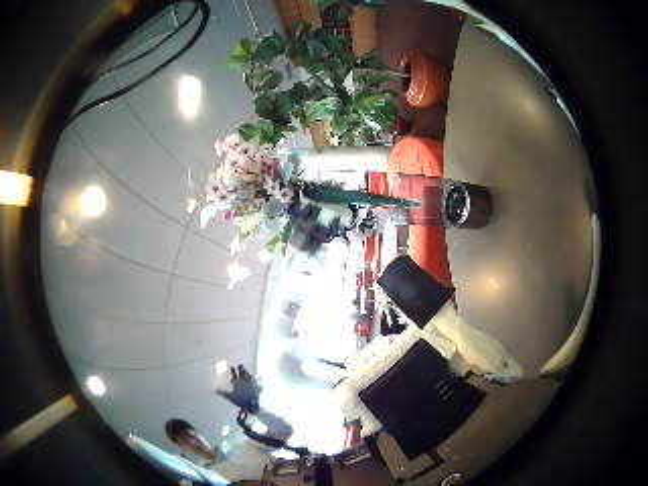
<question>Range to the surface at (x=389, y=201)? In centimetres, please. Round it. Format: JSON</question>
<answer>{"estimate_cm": 32}</answer>
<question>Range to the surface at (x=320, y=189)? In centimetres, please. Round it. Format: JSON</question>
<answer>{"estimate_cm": 35}</answer>
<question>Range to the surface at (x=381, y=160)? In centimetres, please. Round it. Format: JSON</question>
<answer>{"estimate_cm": 240}</answer>
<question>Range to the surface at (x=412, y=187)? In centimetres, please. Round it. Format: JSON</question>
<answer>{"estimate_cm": 30}</answer>
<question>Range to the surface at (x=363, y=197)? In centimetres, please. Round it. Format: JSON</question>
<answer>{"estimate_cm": 33}</answer>
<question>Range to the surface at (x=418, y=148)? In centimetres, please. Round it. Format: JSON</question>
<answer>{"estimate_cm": 123}</answer>
